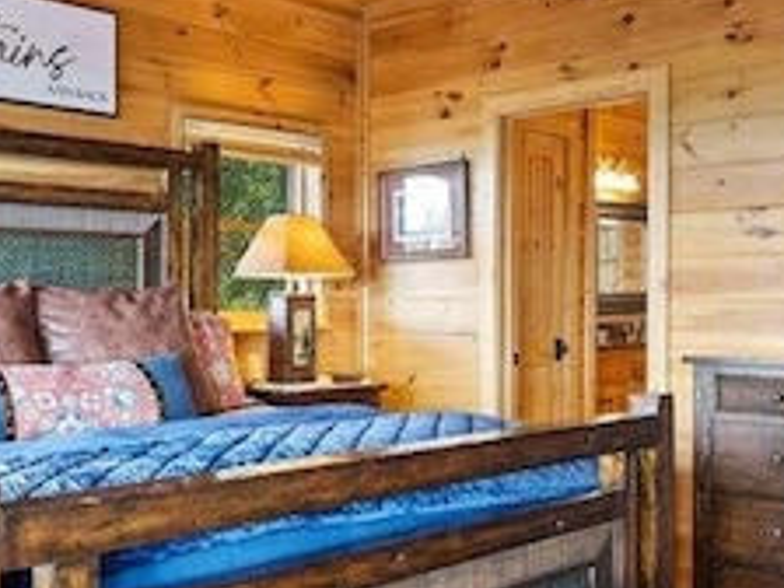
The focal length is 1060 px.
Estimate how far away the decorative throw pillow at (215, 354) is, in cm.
393.2
